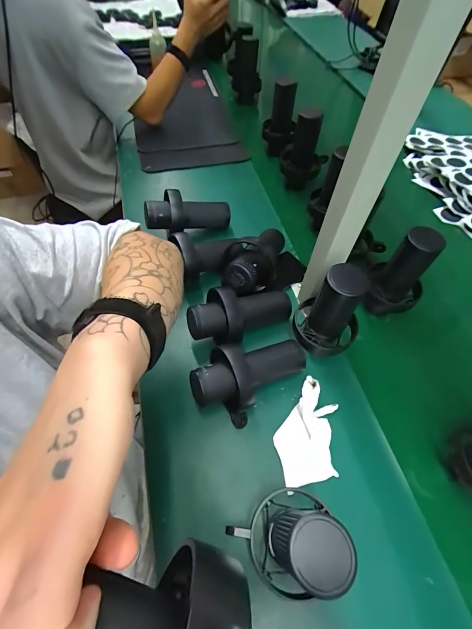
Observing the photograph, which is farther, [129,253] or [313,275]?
[313,275]

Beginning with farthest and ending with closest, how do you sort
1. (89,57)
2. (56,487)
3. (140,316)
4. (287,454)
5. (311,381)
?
(89,57)
(311,381)
(287,454)
(140,316)
(56,487)

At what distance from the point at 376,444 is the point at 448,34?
445 millimetres

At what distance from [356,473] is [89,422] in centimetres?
39.5

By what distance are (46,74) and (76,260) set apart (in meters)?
0.673

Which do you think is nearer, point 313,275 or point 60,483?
point 60,483

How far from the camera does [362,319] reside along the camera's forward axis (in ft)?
1.913

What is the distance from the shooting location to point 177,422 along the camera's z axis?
1.550 feet

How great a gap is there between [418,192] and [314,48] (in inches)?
35.00

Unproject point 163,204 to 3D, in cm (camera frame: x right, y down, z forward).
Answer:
(-14.0, -21.3, 57.8)

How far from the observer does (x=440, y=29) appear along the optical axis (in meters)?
0.220

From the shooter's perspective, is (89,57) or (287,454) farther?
(89,57)

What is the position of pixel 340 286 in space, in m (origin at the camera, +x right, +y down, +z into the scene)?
(0.132, -0.035, 0.379)

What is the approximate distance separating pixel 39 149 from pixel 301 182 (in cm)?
70.0

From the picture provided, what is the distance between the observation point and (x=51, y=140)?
764 mm

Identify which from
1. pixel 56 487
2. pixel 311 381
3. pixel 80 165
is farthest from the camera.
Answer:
pixel 80 165

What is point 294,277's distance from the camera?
59.8 centimetres

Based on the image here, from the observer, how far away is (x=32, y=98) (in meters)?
0.690

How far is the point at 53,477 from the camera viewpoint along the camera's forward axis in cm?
12.0

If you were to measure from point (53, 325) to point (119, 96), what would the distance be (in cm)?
67.7

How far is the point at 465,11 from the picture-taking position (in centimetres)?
21.9

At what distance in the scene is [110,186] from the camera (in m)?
0.883

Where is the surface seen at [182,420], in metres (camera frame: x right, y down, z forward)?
(-0.085, 0.167, 0.473)
